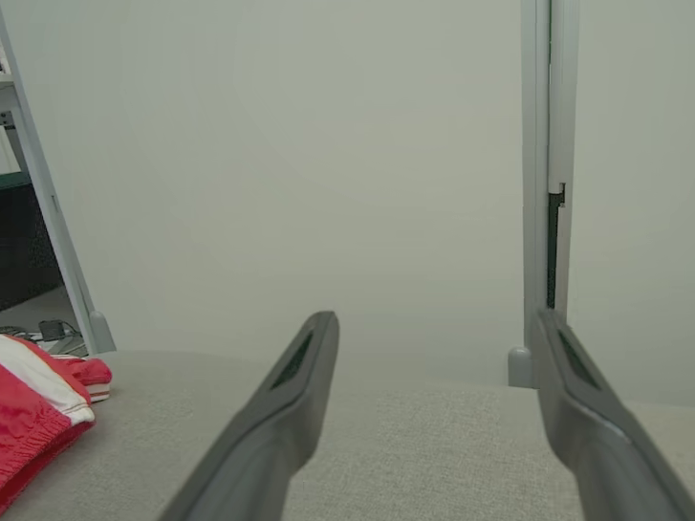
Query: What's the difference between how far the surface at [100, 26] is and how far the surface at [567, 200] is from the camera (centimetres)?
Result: about 28.3 centimeters
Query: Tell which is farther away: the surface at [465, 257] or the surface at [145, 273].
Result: the surface at [145, 273]
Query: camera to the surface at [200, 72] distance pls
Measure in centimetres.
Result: about 82.9 centimeters
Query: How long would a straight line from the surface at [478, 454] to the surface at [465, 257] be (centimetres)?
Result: about 42.3 centimeters
